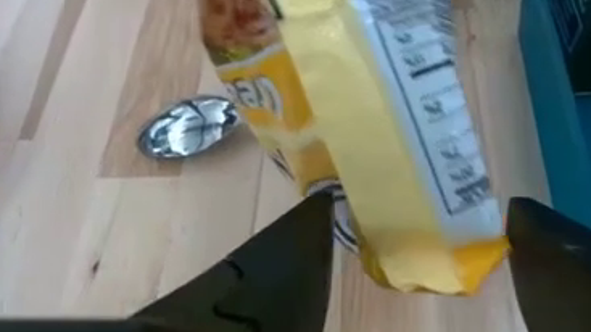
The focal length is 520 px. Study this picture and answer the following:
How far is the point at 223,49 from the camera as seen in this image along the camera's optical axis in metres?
0.113

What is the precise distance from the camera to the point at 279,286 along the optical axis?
70 mm

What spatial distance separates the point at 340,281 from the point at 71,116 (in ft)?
0.612

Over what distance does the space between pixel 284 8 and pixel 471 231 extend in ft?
0.167

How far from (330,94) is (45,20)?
336 mm

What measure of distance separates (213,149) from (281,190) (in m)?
0.047

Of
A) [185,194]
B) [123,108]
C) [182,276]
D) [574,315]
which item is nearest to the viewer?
[574,315]

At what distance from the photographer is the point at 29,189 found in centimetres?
30.4

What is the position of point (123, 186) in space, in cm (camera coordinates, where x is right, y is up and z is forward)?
(-9.0, -1.0, 29.6)

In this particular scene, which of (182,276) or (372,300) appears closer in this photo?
(372,300)

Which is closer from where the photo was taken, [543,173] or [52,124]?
[543,173]

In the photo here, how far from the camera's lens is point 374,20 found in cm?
8.7

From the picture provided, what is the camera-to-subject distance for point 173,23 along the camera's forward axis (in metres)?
0.350

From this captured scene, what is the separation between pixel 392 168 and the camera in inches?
3.56

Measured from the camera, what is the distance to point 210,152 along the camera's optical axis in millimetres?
297

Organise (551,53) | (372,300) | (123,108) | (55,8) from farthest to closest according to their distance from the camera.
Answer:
(55,8)
(123,108)
(372,300)
(551,53)

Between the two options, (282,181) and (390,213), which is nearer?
(390,213)

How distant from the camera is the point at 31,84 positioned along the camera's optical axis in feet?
1.119

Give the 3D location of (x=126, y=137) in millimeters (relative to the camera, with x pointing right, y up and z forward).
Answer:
(-93, 16, 311)

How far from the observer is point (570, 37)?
24.9 centimetres

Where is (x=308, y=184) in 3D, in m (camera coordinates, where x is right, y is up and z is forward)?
(0.003, -0.004, 0.110)

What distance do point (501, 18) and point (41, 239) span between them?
287 mm

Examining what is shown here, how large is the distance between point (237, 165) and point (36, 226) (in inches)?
4.15
